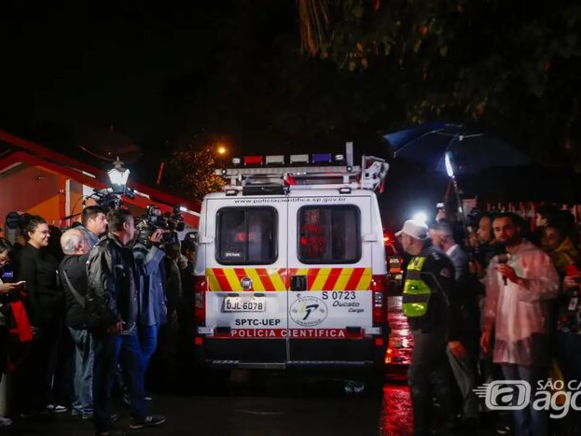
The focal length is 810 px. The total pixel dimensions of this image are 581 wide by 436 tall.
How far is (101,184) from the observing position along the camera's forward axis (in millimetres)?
16784

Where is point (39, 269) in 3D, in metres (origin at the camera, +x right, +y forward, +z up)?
(-2.49, 7.98, -0.51)

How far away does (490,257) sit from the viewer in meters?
7.83

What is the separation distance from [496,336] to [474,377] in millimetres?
1211

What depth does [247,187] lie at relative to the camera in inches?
354

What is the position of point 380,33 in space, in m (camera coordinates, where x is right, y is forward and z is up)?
(1.08, 9.64, 2.20)

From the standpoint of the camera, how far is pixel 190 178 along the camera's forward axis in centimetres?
2626

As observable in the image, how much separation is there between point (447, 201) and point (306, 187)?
392 cm

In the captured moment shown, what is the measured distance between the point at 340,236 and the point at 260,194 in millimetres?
1003

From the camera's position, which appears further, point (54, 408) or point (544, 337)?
point (54, 408)

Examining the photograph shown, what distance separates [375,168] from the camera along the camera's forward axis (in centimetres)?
902

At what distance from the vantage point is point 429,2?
8931 mm

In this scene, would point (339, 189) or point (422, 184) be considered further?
point (422, 184)

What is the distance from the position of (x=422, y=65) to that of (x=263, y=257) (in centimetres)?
398

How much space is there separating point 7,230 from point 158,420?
311 centimetres

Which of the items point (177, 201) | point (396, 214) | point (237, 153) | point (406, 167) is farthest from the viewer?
point (396, 214)

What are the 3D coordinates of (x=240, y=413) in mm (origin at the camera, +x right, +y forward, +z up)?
(-503, 8056, -1946)

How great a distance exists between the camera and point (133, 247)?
7.29 m

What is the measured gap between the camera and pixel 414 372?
21.8 feet

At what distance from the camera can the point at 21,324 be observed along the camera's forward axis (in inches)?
292

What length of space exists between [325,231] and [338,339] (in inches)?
46.3

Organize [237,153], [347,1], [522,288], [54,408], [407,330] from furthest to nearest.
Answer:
[237,153] → [407,330] → [347,1] → [54,408] → [522,288]

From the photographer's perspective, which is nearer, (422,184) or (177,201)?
(177,201)
